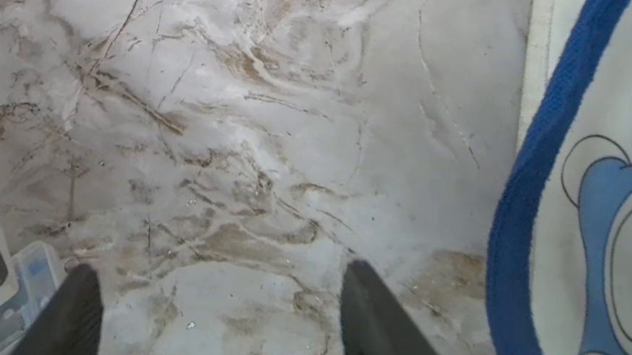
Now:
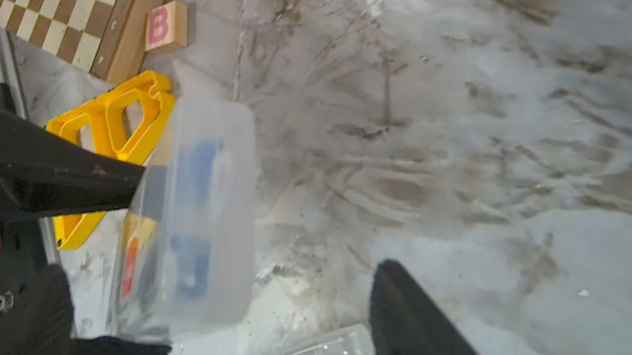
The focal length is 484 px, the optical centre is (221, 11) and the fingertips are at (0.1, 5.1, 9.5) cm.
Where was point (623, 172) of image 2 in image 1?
[216, 233]
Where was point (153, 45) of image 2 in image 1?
out of view
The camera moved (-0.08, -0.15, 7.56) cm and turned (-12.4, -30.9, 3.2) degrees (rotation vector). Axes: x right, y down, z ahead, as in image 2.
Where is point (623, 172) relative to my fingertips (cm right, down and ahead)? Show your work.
In image 1: (216, 233)
Lens distortion: small
With the camera's turn undone = (216, 233) rotated by (12.4, 30.9, -3.2) degrees = (505, 130)
Shift in x = 505 - 623 = -118 px
Pixels from centre = 505 - 221 = 284 px
Depth = (focal length * move right - pixels from centre * move ahead) / shift = (484 * (-0.08) - 284 * 7.56) / (-118) = (-38.72 - 2147.04) / (-118) = -2185.76 / (-118) = 18.5 cm
Right of the camera ~ 15.4 cm
Down from the camera ~ 5.8 cm
From the fingertips = (right, down, depth) - fingertips = (15.4, 5.8, 18.5) - (0.1, 5.1, 9.5) = (15.3, 0.7, 9.0) cm
Between the fingers? no
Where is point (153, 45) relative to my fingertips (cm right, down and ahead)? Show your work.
In image 1: out of view, so can't triangulate
Depth by eye ~ 35.0 cm
Right of the camera ~ -4.9 cm
Down from the camera ~ 2.2 cm
From the fingertips = (right, down, depth) - fingertips = (-4.9, 2.2, 35.0) - (0.1, 5.1, 9.5) = (-5.0, -2.9, 25.5) cm
Between the fingers? no
